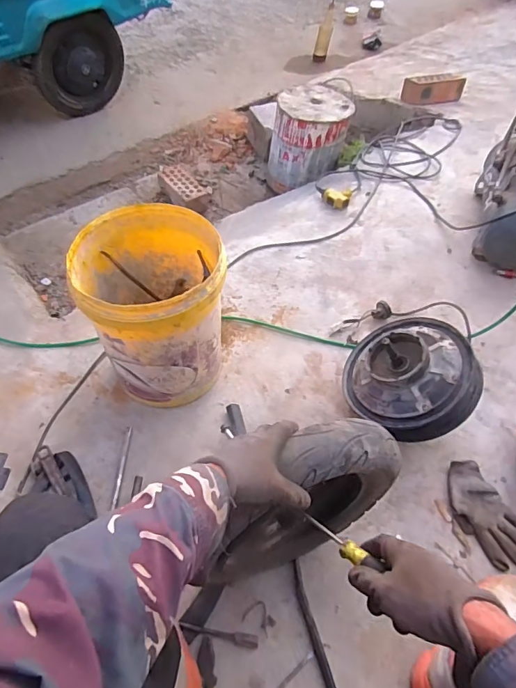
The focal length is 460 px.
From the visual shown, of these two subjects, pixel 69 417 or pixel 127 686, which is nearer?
pixel 127 686

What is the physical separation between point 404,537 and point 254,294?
0.70m

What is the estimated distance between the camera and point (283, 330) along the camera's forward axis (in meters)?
1.21

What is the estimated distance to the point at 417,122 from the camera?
6.278 ft

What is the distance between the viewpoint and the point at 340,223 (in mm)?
1472

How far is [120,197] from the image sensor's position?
6.014ft

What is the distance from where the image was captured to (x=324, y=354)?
1.16m

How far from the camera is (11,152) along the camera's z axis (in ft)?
5.94

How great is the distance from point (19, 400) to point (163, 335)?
0.46 m

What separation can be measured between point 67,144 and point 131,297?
1.26m

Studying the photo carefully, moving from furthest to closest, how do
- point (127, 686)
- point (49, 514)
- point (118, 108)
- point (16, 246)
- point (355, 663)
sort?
point (118, 108) → point (16, 246) → point (355, 663) → point (49, 514) → point (127, 686)

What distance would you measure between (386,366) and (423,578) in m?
0.60

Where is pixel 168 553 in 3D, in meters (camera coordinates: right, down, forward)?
(-0.084, 0.193, 0.406)

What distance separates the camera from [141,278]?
1.06m

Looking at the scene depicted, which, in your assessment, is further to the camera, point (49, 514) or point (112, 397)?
point (112, 397)

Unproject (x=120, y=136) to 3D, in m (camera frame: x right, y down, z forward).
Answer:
(-0.637, -0.948, 2.048)

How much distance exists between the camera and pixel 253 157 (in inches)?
78.19

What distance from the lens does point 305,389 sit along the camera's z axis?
3.622ft

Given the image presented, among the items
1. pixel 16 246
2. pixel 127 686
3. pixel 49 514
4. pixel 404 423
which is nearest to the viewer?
pixel 127 686

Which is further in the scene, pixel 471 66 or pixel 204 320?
pixel 471 66

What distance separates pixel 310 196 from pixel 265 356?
0.70 metres

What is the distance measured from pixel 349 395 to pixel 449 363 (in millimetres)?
208

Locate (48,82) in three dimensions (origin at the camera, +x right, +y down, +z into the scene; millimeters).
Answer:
(-884, -1095, 1851)
